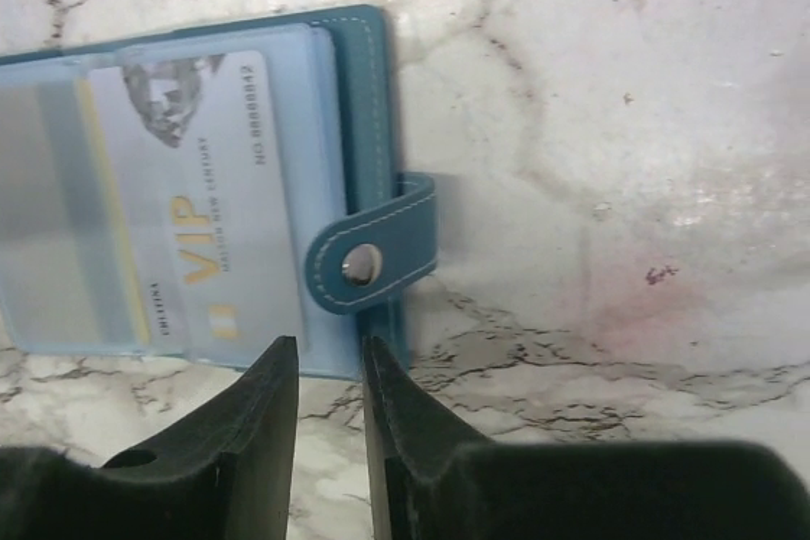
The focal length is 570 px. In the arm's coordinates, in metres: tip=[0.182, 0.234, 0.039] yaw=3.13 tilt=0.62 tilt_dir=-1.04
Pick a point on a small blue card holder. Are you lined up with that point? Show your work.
Small blue card holder: pixel (392, 218)
Where the gripper would land if lowered straight down: (347, 328)
Gap right in the picture: about 0.018 m
Gap up in the picture: about 0.038 m
Picture right, in the arm's axes = (cos(yaw), sin(yaw)) = (cos(3.13), sin(3.13)) = (-1.000, 0.012)
Picture up, in the arm's axes = (-sin(yaw), cos(yaw)) = (-0.012, -1.000)
Move = gap right * picture right + gap up * picture up = 0.018 * (-1.000, 0.012) + 0.038 * (-0.012, -1.000) = (-0.018, -0.038) m
New position = tip + move = (0.182, 0.234) + (-0.018, -0.038) = (0.164, 0.196) m
Length of the move = sqrt((-0.018)^2 + (-0.038)^2) = 0.042 m
Lined up (within 0.02 m)? 0.042 >= 0.02, so no
